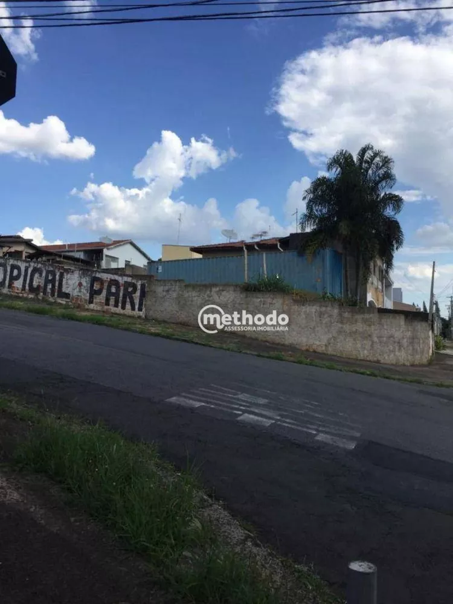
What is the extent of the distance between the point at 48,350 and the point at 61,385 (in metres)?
3.11

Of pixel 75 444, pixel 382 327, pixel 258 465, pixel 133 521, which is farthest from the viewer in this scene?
pixel 382 327

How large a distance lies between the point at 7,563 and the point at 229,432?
3.66 m

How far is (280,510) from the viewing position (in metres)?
4.26

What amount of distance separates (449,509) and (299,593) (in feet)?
7.41

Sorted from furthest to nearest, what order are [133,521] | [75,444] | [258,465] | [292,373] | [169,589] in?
[292,373] → [258,465] → [75,444] → [133,521] → [169,589]

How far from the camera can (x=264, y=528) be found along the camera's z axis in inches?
155

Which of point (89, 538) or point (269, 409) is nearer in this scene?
point (89, 538)

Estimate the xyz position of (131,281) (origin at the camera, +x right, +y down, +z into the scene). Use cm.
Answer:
(-397, -85, 2105)

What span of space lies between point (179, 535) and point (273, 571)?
26.1 inches

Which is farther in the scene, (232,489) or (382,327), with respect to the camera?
(382,327)

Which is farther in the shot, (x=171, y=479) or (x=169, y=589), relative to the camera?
(x=171, y=479)

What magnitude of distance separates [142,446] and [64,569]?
7.07 ft

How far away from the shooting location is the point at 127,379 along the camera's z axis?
27.8 ft

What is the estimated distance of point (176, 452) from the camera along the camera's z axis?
525 cm

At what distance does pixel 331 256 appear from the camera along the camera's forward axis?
67.9ft

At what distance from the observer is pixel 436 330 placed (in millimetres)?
37438

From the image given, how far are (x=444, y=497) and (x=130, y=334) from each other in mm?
11875

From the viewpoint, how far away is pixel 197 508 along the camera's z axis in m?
3.81

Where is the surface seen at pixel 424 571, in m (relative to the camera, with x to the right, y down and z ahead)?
(1.40, 1.91, 3.56)

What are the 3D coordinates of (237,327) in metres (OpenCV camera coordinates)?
(0.43, 0.98, 19.17)

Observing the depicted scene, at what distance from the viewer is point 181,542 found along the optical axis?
10.3 feet

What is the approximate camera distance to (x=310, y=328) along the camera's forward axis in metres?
18.4
